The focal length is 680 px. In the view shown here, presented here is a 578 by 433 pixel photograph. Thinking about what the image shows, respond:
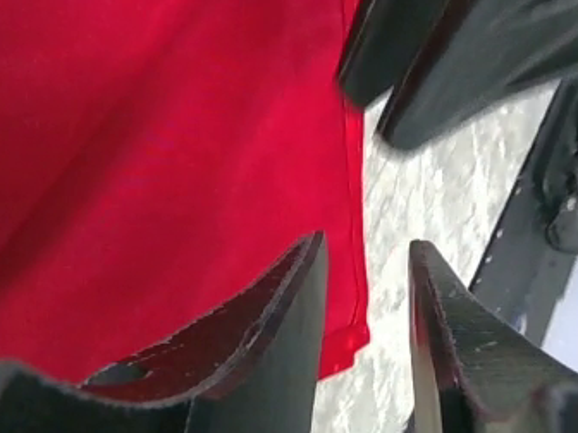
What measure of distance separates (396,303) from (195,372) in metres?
0.25

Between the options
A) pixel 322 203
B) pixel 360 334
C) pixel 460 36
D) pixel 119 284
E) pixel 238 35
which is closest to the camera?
pixel 460 36

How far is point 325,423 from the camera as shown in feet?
0.95

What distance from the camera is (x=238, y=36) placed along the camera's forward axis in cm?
23.0

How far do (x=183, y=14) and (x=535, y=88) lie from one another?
113 mm

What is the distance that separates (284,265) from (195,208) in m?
0.10

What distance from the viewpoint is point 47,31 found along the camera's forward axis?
183mm

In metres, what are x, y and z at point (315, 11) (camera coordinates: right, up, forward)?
(0.010, 0.080, 0.258)

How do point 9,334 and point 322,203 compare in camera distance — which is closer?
point 9,334

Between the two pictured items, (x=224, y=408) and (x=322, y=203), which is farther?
(x=322, y=203)

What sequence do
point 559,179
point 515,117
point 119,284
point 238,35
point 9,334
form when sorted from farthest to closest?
point 559,179 → point 515,117 → point 238,35 → point 119,284 → point 9,334

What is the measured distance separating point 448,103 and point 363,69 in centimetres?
2.5

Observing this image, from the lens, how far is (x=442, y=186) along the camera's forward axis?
13.72 inches

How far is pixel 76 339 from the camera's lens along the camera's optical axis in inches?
7.73

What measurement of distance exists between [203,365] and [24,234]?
116 mm

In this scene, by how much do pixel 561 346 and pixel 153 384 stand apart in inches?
19.30

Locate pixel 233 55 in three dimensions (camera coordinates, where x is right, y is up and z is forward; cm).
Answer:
(-1.8, 5.4, 22.9)

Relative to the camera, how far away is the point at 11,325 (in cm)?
18.3

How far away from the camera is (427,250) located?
13.5cm

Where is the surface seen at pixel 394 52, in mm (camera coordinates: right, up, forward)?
(26, 41, 163)

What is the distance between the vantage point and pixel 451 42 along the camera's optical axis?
135 mm

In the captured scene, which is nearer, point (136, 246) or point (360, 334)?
point (136, 246)

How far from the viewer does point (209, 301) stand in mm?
230
